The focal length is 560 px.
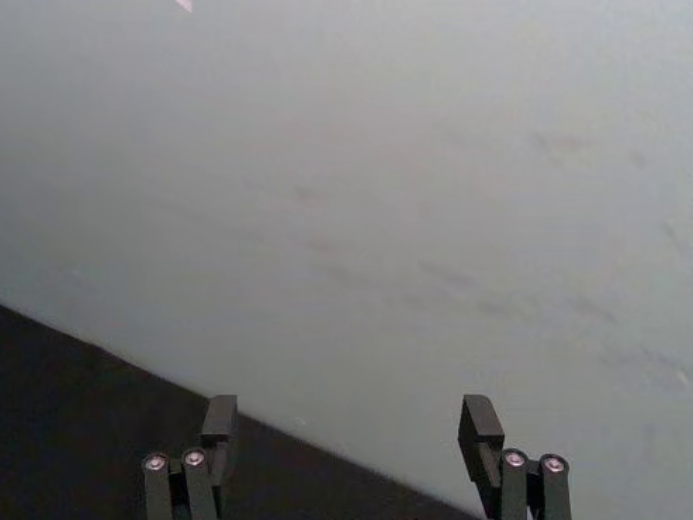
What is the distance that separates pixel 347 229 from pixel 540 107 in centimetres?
16.3

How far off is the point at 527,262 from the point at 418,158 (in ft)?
0.34

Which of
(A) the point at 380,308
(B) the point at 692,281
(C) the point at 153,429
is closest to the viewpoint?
(B) the point at 692,281

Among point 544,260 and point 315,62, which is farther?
point 315,62

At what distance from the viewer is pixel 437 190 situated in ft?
1.27

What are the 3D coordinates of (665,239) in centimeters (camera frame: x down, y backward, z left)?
(-1.2, -33.4, -18.9)

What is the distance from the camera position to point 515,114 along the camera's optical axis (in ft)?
1.16

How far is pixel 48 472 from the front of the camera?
417 millimetres

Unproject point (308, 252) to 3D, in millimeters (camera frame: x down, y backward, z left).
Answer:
(-7, -451, 31)

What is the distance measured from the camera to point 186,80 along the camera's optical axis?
46.0cm

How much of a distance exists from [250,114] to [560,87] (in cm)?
23.2

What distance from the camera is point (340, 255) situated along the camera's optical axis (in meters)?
0.44

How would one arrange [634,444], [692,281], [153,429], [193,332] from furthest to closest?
[193,332]
[153,429]
[634,444]
[692,281]

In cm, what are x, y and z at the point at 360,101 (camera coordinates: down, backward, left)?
(-11.4, -39.6, -1.0)

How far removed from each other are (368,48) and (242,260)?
209mm

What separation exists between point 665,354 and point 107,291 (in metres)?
0.50

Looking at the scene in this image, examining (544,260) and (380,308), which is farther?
(380,308)

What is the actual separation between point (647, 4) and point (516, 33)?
70 millimetres

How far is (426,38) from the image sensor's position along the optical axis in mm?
363

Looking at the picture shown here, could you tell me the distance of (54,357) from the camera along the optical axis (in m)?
0.56

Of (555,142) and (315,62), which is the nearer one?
(555,142)

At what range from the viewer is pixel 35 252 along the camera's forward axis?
0.61 metres

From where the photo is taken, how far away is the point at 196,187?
19.15 inches
